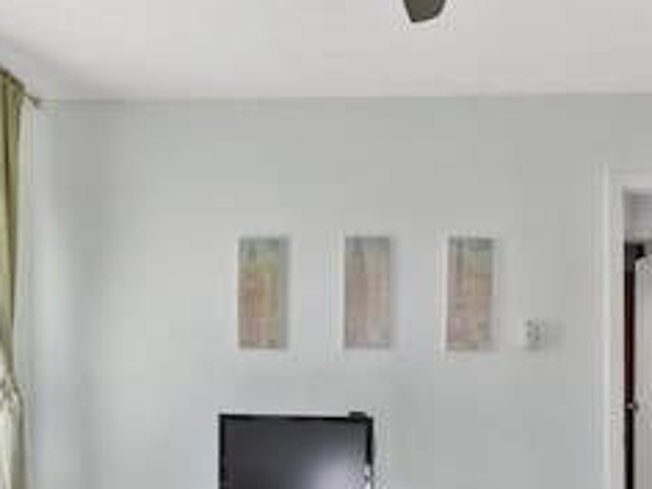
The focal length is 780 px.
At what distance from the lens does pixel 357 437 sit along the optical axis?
314 cm

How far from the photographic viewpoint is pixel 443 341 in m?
3.56

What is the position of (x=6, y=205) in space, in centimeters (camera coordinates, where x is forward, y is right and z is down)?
(350, -131, -13)

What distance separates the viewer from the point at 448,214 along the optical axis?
3654 mm

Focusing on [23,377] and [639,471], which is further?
[639,471]

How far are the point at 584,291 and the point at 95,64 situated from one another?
2.32 metres

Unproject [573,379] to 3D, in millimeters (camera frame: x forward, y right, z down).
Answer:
(3458, 1146, 628)

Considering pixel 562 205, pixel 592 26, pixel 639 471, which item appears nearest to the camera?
pixel 592 26

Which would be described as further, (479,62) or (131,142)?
(131,142)

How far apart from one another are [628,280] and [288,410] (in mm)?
3720

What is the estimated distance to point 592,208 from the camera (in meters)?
3.56

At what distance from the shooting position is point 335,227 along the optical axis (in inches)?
147

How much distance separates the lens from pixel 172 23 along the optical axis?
3.05 m

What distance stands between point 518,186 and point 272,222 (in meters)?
1.16

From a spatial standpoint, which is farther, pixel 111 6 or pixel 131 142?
pixel 131 142

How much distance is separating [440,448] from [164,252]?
1589 millimetres

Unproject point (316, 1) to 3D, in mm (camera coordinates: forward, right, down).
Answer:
(2816, -13, -799)

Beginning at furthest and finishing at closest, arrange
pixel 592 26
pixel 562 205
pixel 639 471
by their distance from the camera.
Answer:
pixel 639 471 → pixel 562 205 → pixel 592 26

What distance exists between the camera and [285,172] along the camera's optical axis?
3.80 metres

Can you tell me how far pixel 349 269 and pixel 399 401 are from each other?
66 centimetres

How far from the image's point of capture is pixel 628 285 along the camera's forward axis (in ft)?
20.3

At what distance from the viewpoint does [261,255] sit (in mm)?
3728

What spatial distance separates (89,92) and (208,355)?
1.32 meters
